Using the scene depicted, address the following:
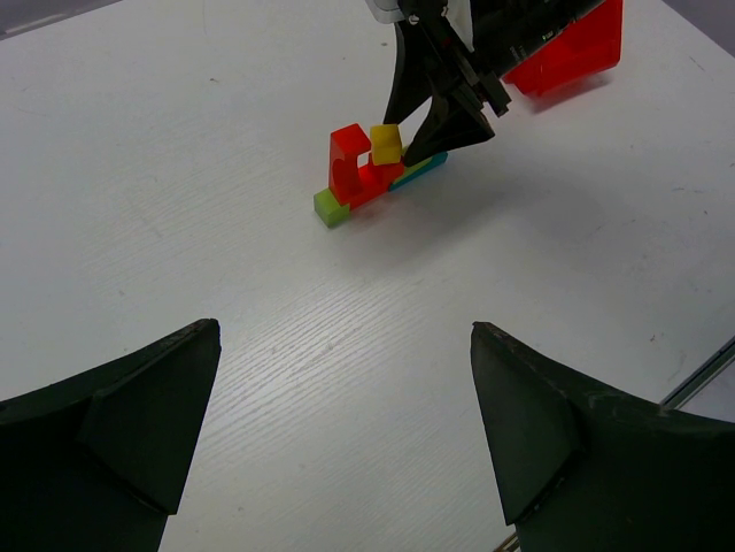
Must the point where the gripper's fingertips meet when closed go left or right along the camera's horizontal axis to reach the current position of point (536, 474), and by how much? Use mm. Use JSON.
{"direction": "right", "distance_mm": 42}

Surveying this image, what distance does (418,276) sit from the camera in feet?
1.392

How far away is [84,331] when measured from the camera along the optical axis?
0.380m

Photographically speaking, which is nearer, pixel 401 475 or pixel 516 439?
pixel 516 439

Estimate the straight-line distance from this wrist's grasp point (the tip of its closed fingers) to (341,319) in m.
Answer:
0.254

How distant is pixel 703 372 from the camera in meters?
0.408

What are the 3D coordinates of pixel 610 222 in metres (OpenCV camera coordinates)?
(0.261, -0.060, 0.464)

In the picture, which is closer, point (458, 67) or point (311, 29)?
point (458, 67)

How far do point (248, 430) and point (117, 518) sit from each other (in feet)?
0.927

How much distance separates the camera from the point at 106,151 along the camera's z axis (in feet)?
1.481

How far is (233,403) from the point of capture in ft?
1.205

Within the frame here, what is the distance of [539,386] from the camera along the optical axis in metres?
0.091

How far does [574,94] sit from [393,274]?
1.076 feet

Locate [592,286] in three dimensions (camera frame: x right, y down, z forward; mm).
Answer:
(226, 6, 434)

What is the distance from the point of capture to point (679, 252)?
0.456 meters

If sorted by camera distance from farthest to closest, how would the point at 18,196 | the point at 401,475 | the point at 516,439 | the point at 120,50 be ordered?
the point at 120,50 → the point at 18,196 → the point at 401,475 → the point at 516,439

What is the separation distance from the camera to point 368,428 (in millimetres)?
368

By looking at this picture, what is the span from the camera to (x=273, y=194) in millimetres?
447

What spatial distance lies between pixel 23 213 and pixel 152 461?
0.425 metres

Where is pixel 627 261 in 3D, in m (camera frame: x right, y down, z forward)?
(0.269, -0.019, 0.447)

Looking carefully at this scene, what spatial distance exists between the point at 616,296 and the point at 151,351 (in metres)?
0.439

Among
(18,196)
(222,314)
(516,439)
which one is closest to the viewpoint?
(516,439)

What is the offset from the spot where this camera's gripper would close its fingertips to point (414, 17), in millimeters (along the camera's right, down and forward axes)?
(38, -170, 112)

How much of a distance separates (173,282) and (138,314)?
4.0 centimetres

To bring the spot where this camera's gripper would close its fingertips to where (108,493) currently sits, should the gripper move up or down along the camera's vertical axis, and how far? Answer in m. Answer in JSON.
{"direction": "down", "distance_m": 0.025}

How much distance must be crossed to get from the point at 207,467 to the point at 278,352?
0.104 metres

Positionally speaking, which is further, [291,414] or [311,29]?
[311,29]
